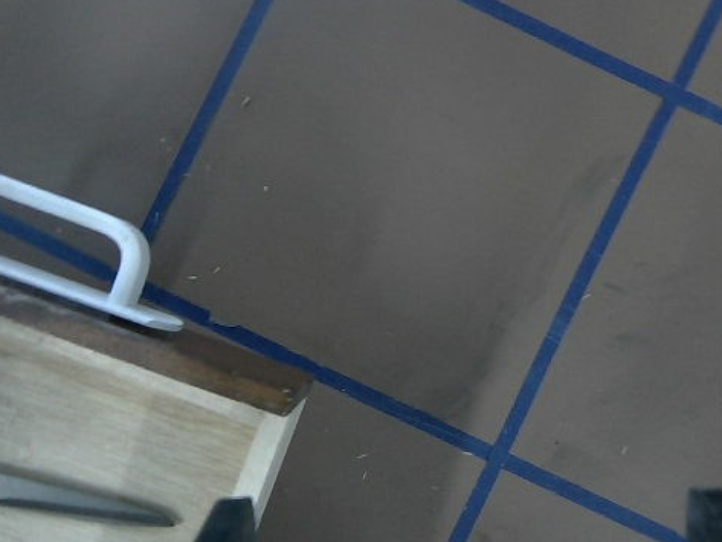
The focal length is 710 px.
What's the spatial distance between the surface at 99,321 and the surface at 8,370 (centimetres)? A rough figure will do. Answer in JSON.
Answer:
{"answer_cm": 9}
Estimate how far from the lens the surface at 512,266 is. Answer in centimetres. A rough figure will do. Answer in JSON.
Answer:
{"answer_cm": 41}
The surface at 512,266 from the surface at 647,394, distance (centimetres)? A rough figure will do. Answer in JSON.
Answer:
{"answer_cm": 11}
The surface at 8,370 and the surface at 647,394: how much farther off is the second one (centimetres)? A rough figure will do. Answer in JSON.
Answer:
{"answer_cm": 10}
